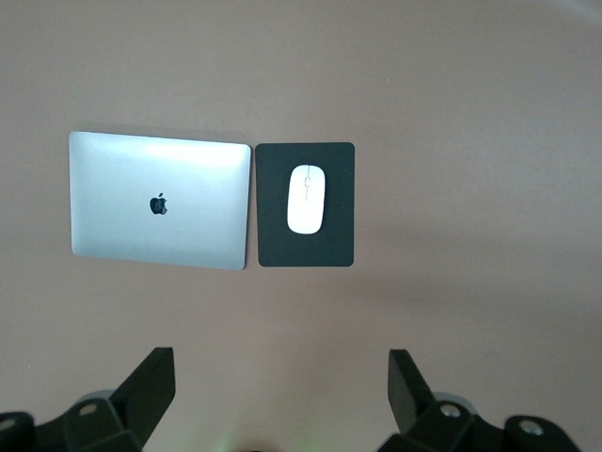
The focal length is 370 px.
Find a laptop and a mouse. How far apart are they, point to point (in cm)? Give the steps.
Laptop: at (155, 200), depth ≈ 61.0 cm
Mouse: at (308, 179), depth ≈ 59.3 cm
Offset across the image ≈ 25.7 cm
Depth offset = 61.0 - 59.3 = 1.7 cm
Straight-line distance = √(offset across the image² + depth offset²) = √(25.7² + 1.7²) = 25.8 cm
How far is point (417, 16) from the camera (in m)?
0.565
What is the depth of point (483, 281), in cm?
62.9
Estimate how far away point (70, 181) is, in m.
0.613
